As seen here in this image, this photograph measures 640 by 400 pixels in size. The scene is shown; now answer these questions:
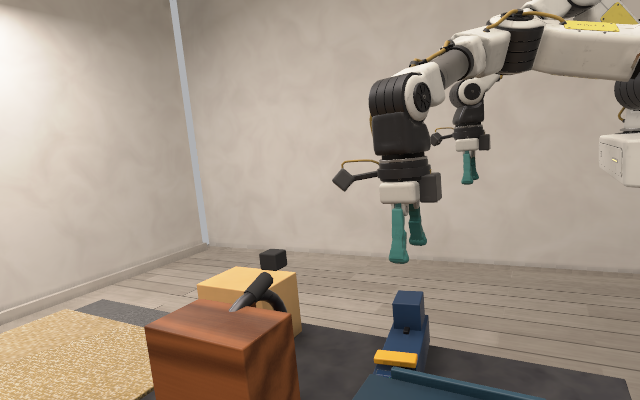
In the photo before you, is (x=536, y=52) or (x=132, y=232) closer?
(x=536, y=52)

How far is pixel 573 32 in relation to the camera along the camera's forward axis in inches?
23.56

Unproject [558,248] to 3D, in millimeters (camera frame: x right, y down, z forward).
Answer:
(1865, 379, 3012)

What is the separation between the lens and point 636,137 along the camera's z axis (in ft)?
2.217

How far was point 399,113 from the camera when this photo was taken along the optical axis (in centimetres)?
47.1

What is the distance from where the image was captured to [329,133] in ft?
12.596

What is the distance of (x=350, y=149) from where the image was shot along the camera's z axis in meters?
3.754

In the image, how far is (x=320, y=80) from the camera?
3.794 meters

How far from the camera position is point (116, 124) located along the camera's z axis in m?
3.841

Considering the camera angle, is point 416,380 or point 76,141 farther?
point 76,141

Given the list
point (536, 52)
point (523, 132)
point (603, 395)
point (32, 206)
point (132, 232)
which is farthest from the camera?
point (132, 232)

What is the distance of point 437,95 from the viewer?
51.2cm

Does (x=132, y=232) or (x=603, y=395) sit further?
(x=132, y=232)

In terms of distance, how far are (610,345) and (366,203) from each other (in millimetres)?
2201

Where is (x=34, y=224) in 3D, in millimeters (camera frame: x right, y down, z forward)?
(-2381, 204, 3212)

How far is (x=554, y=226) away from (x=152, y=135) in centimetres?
394.7

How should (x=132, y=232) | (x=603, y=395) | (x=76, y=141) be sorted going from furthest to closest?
1. (x=132, y=232)
2. (x=76, y=141)
3. (x=603, y=395)

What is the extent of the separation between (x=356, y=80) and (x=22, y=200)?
9.920ft

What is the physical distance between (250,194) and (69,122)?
187.4 cm

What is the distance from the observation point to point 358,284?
10.169 ft

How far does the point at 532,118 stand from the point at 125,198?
12.406ft

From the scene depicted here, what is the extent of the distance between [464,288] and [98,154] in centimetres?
346.3

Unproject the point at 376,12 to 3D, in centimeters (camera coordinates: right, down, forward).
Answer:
(50.1, -166.2, 341.5)
